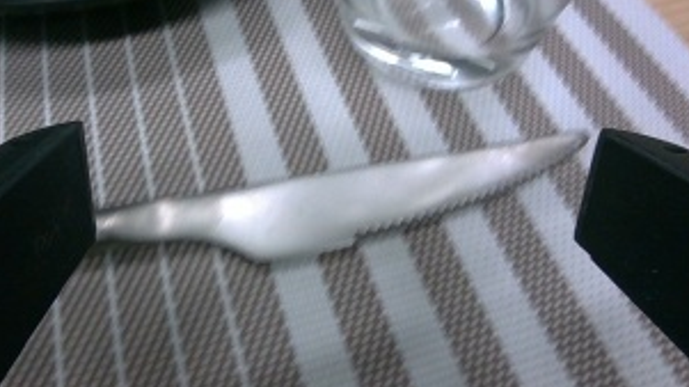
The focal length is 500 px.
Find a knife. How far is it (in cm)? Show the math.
Location: (296, 218)
Opposite edges: (338, 172), (350, 244)
Size in the image = √((350 − 338)² + (244 − 172)²) = 73 px
Actual size ≈ 1.9 cm
Depth = focal length × actual size ÷ size in the image = 500 × 1.9 ÷ 73 = 13.0 cm
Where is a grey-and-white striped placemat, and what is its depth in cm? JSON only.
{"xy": [211, 79], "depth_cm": 15.1}
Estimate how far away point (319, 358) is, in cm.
11.1
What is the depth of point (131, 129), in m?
0.141
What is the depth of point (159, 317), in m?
0.115
